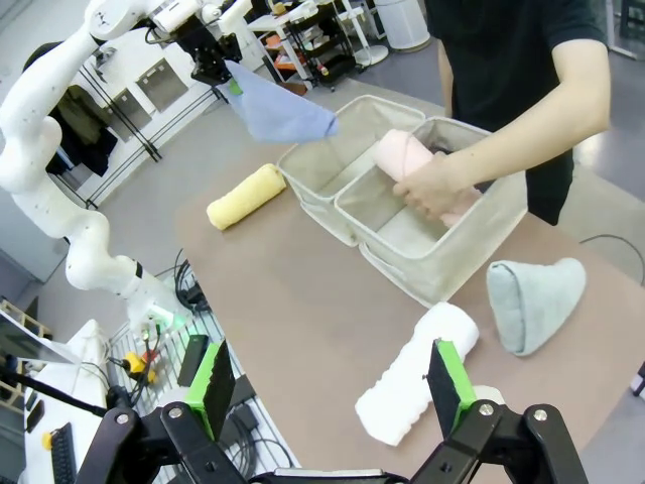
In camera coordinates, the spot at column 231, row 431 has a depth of 30 in.
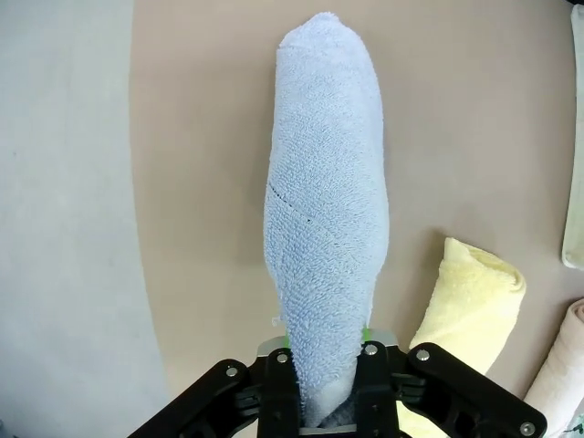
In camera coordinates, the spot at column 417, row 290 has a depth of 11 in.
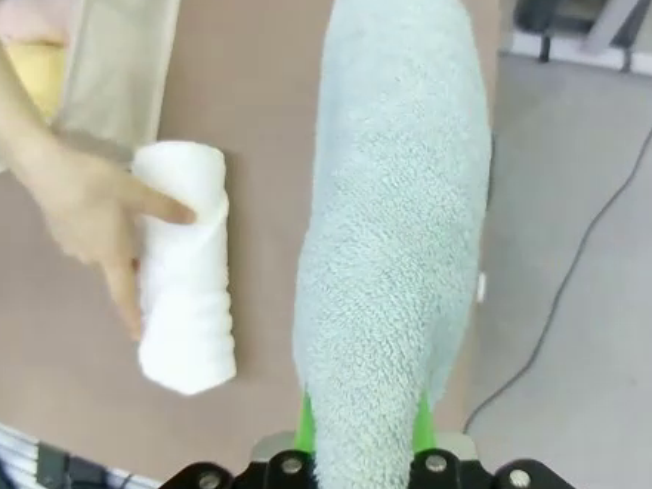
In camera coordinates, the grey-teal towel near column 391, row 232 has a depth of 5 in.
